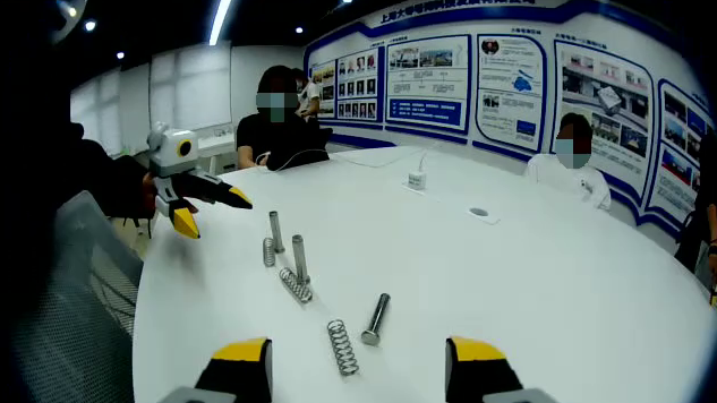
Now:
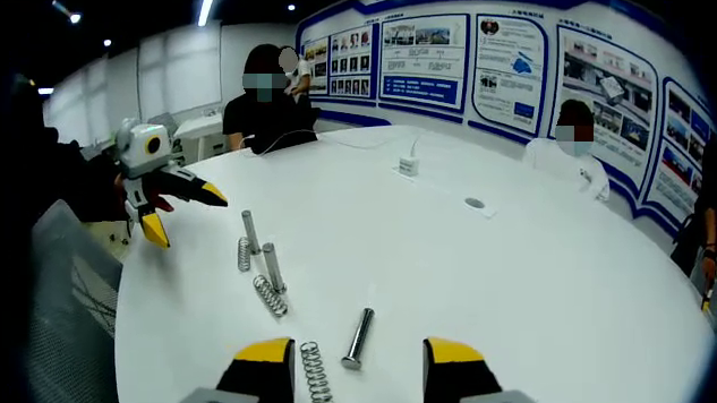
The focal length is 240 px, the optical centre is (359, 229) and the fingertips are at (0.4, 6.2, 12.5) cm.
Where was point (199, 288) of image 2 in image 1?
[224, 279]
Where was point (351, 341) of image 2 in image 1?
[371, 319]
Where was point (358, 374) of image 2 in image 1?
[376, 350]
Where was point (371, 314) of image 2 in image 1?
[387, 298]
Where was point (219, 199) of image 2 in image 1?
[244, 202]
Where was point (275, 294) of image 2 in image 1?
[300, 284]
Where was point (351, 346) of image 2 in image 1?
[373, 323]
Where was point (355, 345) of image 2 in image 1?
[376, 322]
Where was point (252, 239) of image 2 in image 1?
[276, 239]
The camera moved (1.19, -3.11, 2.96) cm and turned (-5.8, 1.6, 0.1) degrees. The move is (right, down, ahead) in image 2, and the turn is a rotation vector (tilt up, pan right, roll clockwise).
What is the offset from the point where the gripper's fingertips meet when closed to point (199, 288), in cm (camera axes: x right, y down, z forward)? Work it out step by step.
Match in image 1: (224, 279)
Lens distortion: too large to triangulate
Estimated depth ≈ 22.3 cm
Right of the camera ≈ -18.2 cm
Down from the camera ≈ 6.7 cm
Offset = (right, down, depth) − fingertips = (-18.2, 6.7, 22.3) − (0.4, 6.2, 12.5) = (-18.6, 0.5, 9.8) cm
Would closing now pinch that exact spot? no
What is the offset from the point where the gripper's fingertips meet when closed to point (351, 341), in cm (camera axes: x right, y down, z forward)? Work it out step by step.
Match in image 1: (371, 319)
Lens distortion: too large to triangulate
Estimated depth ≈ 18.8 cm
Right of the camera ≈ -0.7 cm
Down from the camera ≈ 9.5 cm
Offset = (right, down, depth) − fingertips = (-0.7, 9.5, 18.8) − (0.4, 6.2, 12.5) = (-1.1, 3.3, 6.3) cm
Would closing now pinch that exact spot? no
